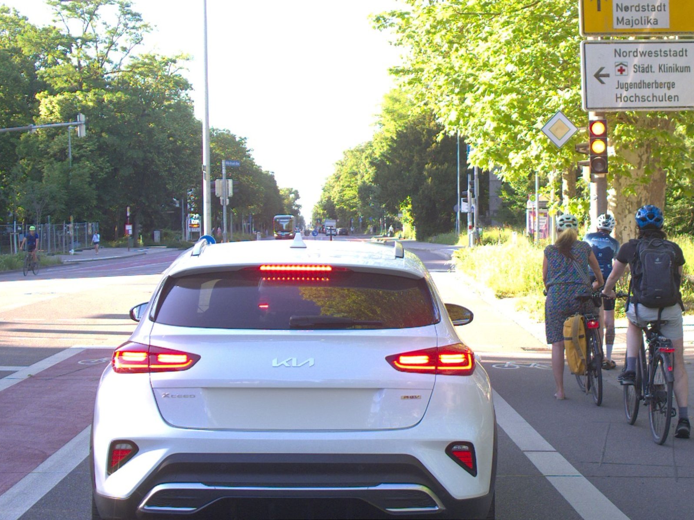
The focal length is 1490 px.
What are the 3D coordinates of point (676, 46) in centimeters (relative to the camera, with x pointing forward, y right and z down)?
(2219, 494, -319)

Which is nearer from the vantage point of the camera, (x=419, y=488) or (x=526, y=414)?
(x=419, y=488)

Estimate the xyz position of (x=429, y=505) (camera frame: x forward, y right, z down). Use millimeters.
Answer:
(6155, 341, 1009)

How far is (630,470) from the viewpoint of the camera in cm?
978

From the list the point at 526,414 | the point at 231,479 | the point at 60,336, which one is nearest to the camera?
the point at 231,479

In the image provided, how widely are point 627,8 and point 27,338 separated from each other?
997 cm

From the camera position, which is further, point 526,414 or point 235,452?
point 526,414

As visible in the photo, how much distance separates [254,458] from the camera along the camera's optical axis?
239 inches

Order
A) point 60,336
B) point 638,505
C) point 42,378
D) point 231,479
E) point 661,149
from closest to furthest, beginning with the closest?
point 231,479, point 638,505, point 42,378, point 60,336, point 661,149

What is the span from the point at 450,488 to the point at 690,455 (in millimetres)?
4779

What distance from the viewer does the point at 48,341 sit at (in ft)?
66.4

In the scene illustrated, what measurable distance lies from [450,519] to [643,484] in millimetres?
3493

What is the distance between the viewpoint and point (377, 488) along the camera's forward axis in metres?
6.08

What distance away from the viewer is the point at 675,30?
2219 cm

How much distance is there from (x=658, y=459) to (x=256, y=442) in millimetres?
4952

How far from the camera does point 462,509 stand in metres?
6.12

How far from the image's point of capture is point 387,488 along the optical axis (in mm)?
6095

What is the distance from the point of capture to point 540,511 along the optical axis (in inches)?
327

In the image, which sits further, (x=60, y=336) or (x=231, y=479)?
(x=60, y=336)

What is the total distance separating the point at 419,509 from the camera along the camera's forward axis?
6121 mm

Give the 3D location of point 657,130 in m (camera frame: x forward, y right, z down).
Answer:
(25.53, 5.35, -2.22)

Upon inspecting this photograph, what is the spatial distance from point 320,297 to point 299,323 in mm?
254

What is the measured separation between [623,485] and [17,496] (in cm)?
369
